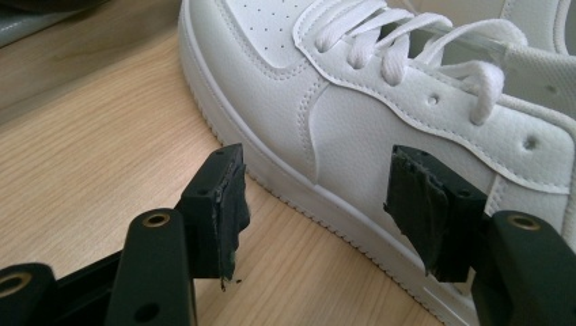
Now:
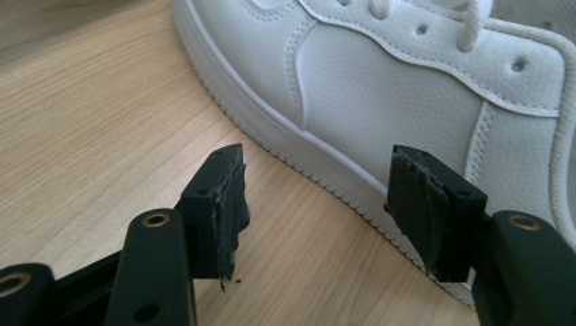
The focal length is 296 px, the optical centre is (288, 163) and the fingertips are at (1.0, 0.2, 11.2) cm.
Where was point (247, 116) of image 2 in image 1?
[258, 165]
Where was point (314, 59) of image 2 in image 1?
[327, 119]
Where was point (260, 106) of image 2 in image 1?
[271, 159]
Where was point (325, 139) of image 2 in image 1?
[336, 193]
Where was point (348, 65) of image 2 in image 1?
[361, 127]
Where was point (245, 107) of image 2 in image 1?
[255, 158]
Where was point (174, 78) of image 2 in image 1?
[183, 124]
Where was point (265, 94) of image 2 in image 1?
[277, 149]
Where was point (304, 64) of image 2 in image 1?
[317, 123]
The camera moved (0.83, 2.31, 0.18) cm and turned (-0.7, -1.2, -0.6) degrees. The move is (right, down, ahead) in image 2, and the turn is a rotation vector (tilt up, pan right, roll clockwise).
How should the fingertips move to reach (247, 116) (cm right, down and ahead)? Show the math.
Match in image 1: (258, 165)
Lens distortion: small
Corrected for the turn = (258, 165) rotated by (0.7, 1.2, 0.6) degrees = (264, 161)
Disparity in y = 161 - 116 = 45 px
Pixels from centre = 161 - 163 = -2 px
Depth = (focal length * move down - pixels from centre * move ahead) / disparity = (296 * 2.31 - (-2) * 0.18) / 45 = (683.76 - (-0.36)) / 45 = 684.12 / 45 = 15.2 cm
Right of the camera = (x - centre x) * depth / focal length = (247 - 288) * 15.2 / 296 = -2.1 cm
Down from the camera = (y - centre y) * depth / focal length = (116 - 163) * 15.2 / 296 = -2.4 cm
Offset = (right, down, depth) - fingertips = (-2.1, -2.4, 15.2) - (1.0, 0.2, 11.2) = (-3.1, -2.6, 4.0) cm
Between the fingers? no
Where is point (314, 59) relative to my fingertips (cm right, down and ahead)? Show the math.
Match in image 1: (327, 119)
Lens distortion: small
Corrected for the turn = (327, 119) rotated by (0.7, 1.2, 0.6) degrees = (334, 116)
Disparity in y = 116 - 59 = 57 px
Pixels from centre = 116 - 163 = -47 px
Depth = (focal length * move down - pixels from centre * move ahead) / disparity = (296 * 2.31 - (-47) * 0.18) / 57 = (683.76 - (-8.46)) / 57 = 692.22 / 57 = 12.1 cm
Right of the camera = (x - centre x) * depth / focal length = (314 - 288) * 12.1 / 296 = 1.1 cm
Down from the camera = (y - centre y) * depth / focal length = (59 - 163) * 12.1 / 296 = -4.3 cm
Offset = (right, down, depth) - fingertips = (1.1, -4.3, 12.1) - (1.0, 0.2, 11.2) = (0.1, -4.5, 0.9) cm
Between the fingers? no
